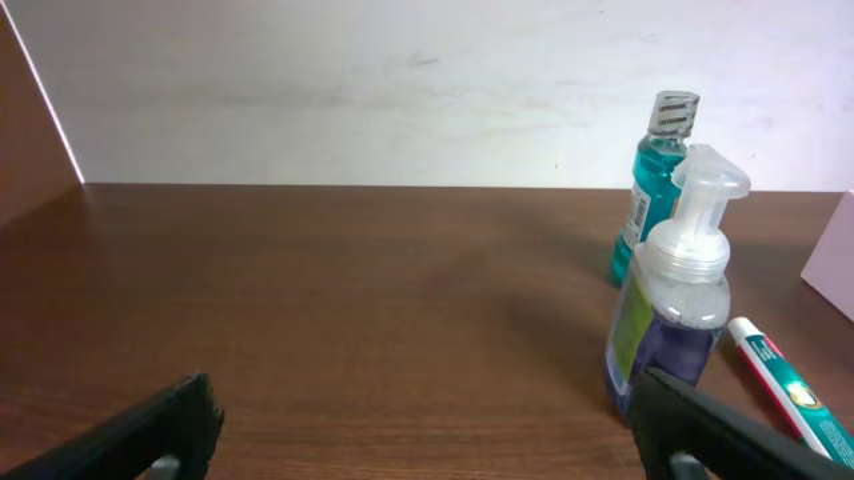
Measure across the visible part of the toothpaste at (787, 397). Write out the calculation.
True span ≈ 2.3 cm
Opposite edges: (778, 405), (805, 383)
Span in pixels = √((805 - 778)² + (405 - 383)²) = 35 px
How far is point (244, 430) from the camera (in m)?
0.282
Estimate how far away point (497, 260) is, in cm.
46.0
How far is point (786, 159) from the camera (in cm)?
58.5
